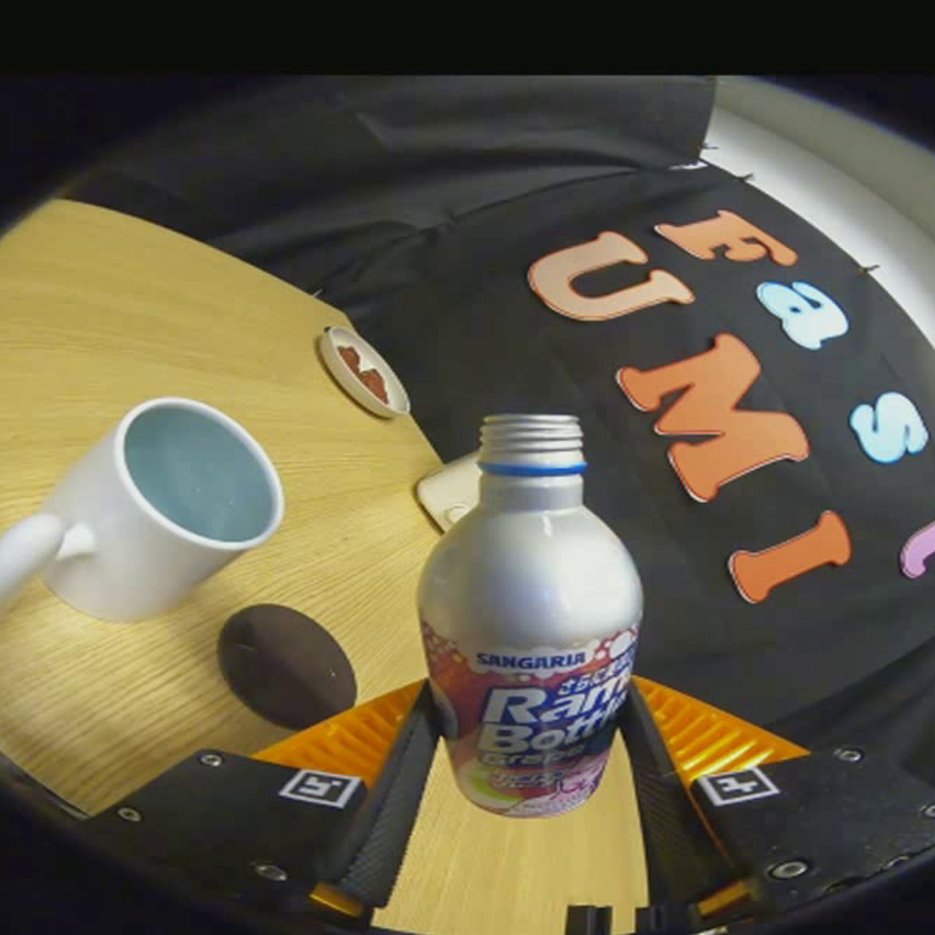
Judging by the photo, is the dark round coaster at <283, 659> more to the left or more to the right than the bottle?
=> left
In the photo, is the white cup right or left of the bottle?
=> left
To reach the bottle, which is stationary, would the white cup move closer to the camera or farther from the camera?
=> closer
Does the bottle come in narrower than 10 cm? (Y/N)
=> Y
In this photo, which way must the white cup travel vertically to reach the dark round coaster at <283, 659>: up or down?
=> down
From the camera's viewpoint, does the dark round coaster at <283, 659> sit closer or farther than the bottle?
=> farther
